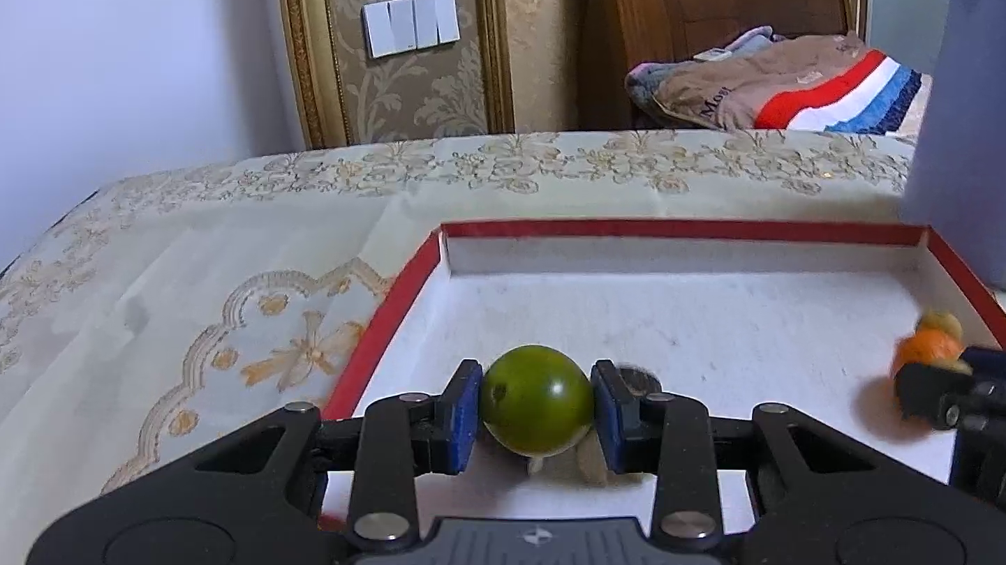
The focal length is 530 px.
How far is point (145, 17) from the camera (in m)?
0.586
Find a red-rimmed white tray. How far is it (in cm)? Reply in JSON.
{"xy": [681, 230], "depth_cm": 29.9}
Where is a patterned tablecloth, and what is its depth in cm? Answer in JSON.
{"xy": [192, 272], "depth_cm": 34.2}
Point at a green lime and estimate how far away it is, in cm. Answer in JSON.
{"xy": [537, 397], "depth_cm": 13.6}
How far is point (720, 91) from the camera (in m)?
0.949
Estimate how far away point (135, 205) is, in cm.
47.3
